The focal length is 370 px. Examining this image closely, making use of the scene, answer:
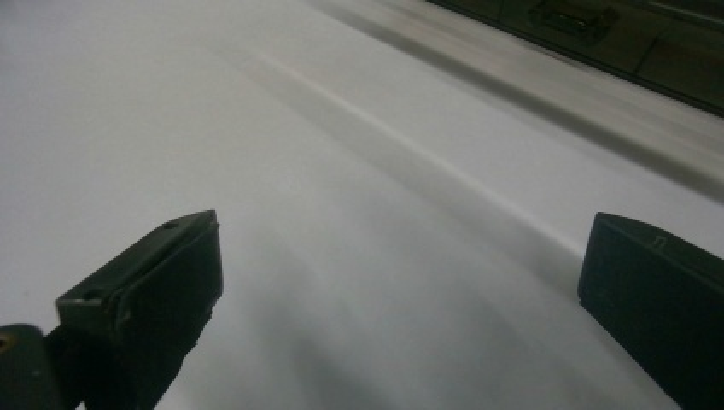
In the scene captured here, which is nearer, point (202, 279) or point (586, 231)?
point (202, 279)

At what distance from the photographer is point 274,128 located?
174mm

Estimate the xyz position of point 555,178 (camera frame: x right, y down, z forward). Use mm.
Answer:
(76, -10, 145)

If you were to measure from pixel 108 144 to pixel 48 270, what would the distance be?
65 mm

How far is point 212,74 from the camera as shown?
202 millimetres

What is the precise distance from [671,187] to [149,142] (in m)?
0.222

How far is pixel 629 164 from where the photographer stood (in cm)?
14.5

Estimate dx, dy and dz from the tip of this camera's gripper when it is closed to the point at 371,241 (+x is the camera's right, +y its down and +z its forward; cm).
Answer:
(-0.5, 0.7, 2.4)

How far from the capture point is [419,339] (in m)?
0.115

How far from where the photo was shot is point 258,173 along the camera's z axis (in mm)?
159

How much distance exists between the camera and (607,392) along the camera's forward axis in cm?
10.3

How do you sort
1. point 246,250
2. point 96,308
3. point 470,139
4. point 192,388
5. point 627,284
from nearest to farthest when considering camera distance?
point 96,308, point 627,284, point 192,388, point 246,250, point 470,139

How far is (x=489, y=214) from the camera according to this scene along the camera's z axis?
0.138 metres

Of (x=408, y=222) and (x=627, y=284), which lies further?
(x=408, y=222)

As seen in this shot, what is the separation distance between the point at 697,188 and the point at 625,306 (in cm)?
9.7

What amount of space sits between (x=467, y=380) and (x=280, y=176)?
0.338ft

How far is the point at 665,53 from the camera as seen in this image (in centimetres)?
15.6

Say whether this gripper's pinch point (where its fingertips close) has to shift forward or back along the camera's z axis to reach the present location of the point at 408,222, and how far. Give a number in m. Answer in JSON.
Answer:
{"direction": "forward", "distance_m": 0.027}

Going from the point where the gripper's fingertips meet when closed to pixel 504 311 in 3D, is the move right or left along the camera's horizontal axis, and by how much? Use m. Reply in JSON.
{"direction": "right", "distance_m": 0.037}

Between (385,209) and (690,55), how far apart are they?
140mm

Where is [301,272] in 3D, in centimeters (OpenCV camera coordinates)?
(-2.1, 2.4, 13.1)

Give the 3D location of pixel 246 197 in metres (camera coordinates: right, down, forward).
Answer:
(-0.047, -0.003, 0.152)

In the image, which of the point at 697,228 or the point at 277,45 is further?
the point at 277,45

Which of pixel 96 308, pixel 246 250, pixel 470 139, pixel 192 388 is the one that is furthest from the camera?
pixel 470 139

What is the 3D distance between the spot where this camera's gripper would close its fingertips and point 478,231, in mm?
41

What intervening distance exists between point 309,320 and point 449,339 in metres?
0.045

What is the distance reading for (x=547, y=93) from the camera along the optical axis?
17.3cm
